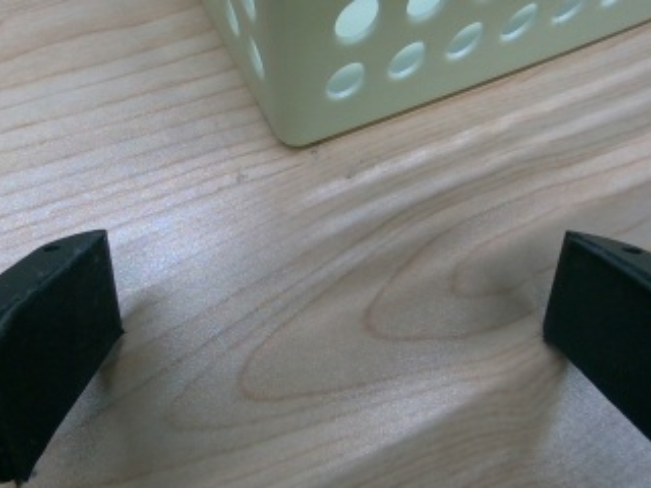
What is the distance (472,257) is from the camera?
4.31 inches

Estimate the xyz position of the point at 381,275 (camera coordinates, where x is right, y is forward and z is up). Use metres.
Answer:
(0.013, 0.106, -0.007)

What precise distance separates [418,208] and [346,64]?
3.9 cm

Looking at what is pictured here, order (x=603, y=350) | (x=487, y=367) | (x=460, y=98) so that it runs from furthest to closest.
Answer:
(x=460, y=98)
(x=487, y=367)
(x=603, y=350)

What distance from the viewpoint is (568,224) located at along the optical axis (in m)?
0.12

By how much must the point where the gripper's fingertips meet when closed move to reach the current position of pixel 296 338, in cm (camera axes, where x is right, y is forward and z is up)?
(-0.8, -1.6, -1.4)

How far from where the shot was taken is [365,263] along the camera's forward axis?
0.350 feet

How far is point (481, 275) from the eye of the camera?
0.353 feet

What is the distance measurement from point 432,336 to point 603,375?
0.03 metres

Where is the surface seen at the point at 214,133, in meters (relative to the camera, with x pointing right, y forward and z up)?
(-0.030, 0.119, 0.030)

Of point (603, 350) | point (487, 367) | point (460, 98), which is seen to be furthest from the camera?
point (460, 98)

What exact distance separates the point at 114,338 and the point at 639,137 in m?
0.14

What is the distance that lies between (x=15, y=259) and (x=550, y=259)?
12.9cm

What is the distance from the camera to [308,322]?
10.0 centimetres

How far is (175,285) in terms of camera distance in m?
0.10

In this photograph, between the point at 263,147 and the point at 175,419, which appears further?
the point at 263,147

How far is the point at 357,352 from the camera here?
0.321 ft

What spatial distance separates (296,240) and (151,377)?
45 millimetres

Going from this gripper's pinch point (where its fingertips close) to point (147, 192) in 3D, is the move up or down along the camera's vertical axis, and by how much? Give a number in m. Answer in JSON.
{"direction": "up", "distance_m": 0.021}

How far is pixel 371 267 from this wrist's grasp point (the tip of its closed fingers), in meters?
0.01

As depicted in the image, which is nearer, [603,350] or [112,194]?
[603,350]

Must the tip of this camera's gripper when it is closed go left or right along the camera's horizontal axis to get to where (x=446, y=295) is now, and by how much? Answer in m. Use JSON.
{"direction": "right", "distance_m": 0.026}

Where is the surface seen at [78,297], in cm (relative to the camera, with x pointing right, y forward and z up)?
(-4.0, 6.9, -0.9)

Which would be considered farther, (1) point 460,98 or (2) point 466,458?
(1) point 460,98

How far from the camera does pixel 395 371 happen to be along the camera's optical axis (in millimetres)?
97

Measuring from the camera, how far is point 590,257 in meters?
0.08

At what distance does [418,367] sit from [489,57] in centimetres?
8.6
